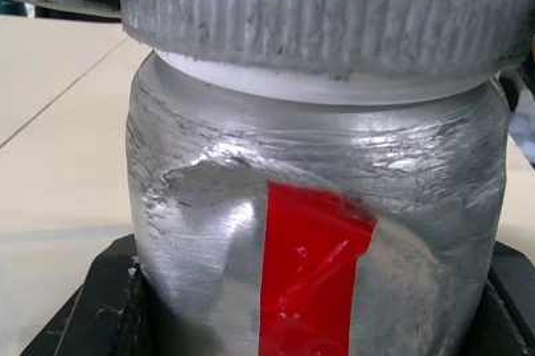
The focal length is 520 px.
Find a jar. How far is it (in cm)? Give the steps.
Pixel: (313, 317)
Opposite edges: (134, 222), (497, 222)
Size in pixels = 497 - 134 = 363 px
True size ~ 4.6 cm
Distance from the camera = focal length * true size / size in pixels = 520 * 4.6 / 363 = 6.6 cm
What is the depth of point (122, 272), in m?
0.074
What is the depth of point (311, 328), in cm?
6.3
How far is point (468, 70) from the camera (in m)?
0.054
